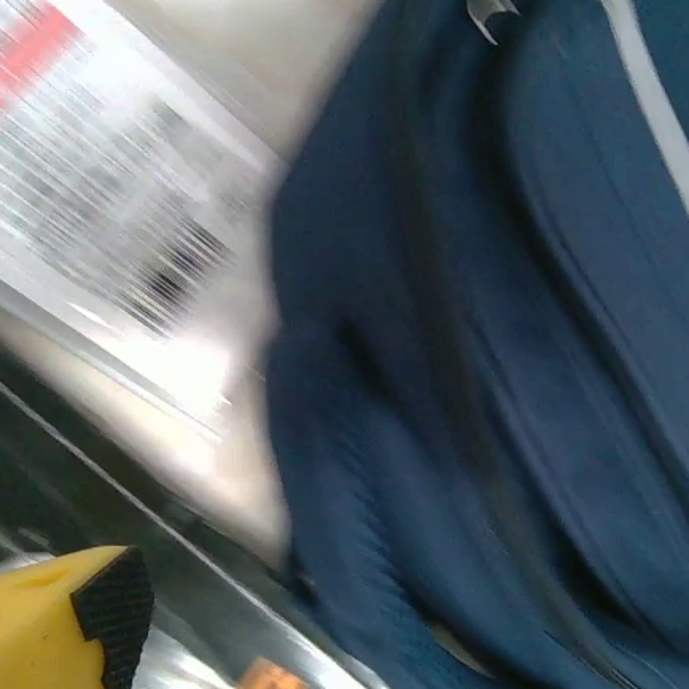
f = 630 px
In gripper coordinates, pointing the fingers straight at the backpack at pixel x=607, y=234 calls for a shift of 50 millimeters to the right and 26 millimeters up.
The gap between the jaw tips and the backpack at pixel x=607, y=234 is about 117 millimeters.
